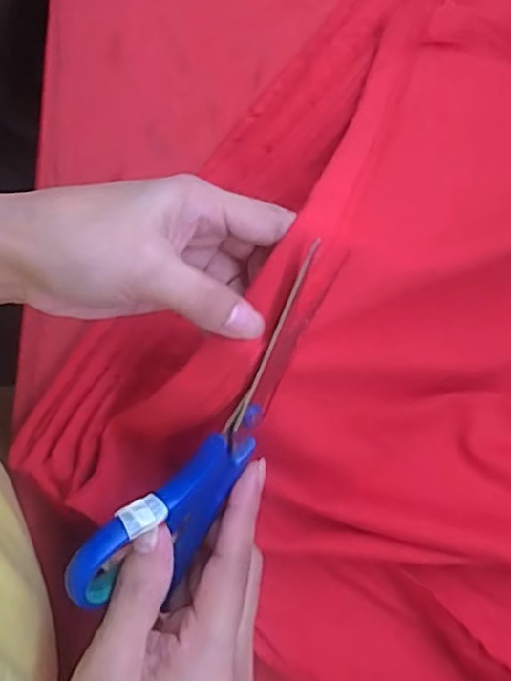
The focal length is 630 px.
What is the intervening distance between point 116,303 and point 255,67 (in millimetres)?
293

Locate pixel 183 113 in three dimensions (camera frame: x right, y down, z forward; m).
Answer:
(-0.056, -0.176, 0.458)

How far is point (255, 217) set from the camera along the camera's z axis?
0.26 metres

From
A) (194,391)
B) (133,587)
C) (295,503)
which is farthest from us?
(295,503)

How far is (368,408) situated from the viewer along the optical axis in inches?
13.93

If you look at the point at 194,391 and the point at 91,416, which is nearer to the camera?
the point at 194,391

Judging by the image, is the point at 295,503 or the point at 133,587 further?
the point at 295,503

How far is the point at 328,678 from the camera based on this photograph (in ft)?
1.20

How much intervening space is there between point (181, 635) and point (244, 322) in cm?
12.3

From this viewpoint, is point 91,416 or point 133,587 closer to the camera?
point 133,587

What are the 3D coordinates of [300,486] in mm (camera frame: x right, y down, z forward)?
(22, 74, 347)

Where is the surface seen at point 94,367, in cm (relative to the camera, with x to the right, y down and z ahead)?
(-10.0, 1.4, 38.4)

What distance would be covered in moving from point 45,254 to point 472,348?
233 millimetres

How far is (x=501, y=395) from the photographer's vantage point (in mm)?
376

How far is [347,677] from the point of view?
1.196 feet

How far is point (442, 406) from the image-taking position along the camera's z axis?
0.37 meters

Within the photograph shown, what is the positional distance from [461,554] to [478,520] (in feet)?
0.07

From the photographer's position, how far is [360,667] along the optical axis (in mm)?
363

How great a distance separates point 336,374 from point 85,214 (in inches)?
5.57

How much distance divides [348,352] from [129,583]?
13.4 centimetres

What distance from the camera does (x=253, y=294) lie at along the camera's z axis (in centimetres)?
26.5

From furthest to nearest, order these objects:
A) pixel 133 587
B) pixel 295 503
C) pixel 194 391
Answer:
pixel 295 503 > pixel 194 391 > pixel 133 587

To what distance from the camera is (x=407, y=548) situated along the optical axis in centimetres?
35.6
